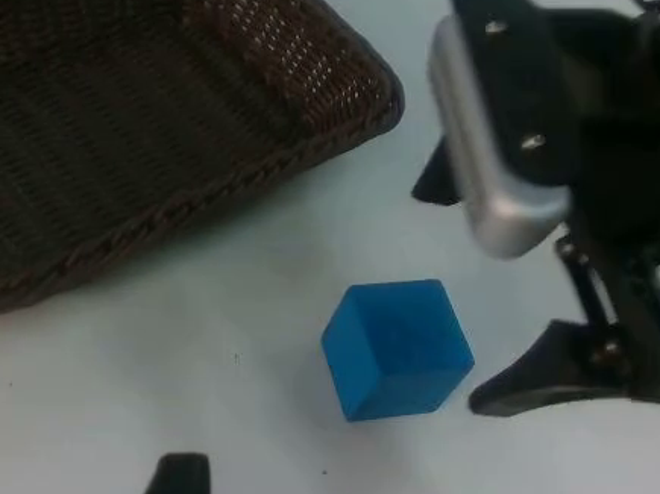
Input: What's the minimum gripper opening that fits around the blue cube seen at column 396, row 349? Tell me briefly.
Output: 6.9 cm
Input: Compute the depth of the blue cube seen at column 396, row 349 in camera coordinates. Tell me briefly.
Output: Somewhere near 42.8 cm.
